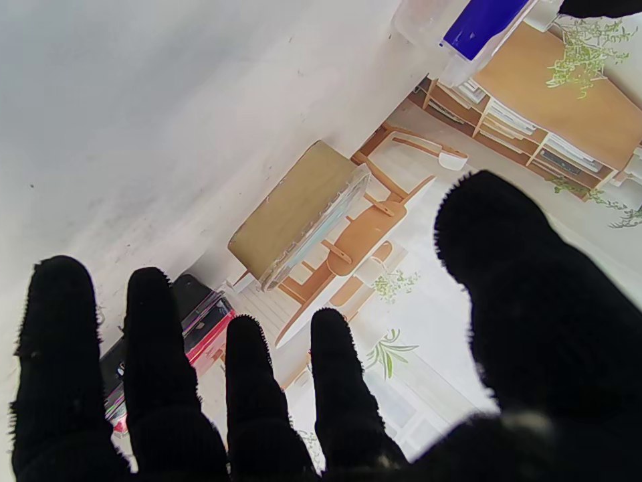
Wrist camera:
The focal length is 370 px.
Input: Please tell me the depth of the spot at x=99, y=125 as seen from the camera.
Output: About 0.124 meters
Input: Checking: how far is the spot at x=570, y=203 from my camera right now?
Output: About 0.697 meters
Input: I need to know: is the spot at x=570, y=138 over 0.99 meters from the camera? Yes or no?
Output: No
